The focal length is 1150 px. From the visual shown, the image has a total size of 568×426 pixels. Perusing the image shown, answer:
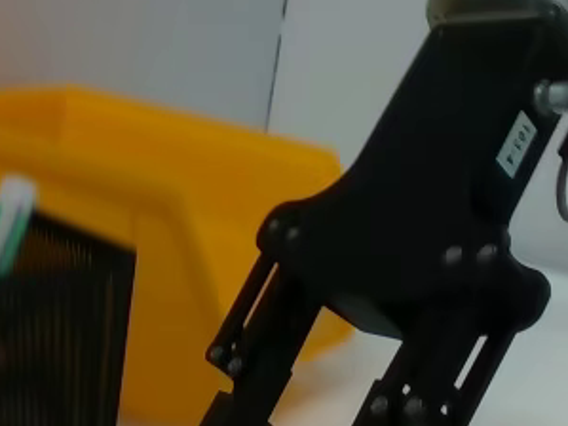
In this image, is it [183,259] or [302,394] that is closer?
[183,259]

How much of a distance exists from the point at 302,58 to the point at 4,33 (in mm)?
368

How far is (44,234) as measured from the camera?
44.9 cm

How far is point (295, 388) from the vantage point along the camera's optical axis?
1.959 feet

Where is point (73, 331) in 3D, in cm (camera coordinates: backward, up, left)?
(-40.5, -4.1, 7.3)

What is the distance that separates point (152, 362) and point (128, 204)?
2.83 inches

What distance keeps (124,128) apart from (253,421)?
0.340 metres

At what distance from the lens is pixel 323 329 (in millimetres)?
572

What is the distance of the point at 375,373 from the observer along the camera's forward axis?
634 millimetres

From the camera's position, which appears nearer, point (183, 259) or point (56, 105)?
point (183, 259)

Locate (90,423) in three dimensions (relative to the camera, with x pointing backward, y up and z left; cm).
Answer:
(-42.4, -7.6, 7.0)

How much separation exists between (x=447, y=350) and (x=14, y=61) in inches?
16.39

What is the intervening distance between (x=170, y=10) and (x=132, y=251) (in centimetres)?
41.6

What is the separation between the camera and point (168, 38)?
0.808 m

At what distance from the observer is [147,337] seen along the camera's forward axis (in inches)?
20.37

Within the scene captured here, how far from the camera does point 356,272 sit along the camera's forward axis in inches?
12.68

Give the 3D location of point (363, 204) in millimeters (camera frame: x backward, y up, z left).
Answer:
(-330, 2, -23)

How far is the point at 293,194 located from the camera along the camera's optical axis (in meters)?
0.608

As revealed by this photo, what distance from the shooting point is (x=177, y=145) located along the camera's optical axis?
639 mm

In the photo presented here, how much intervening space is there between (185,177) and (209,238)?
3.7cm
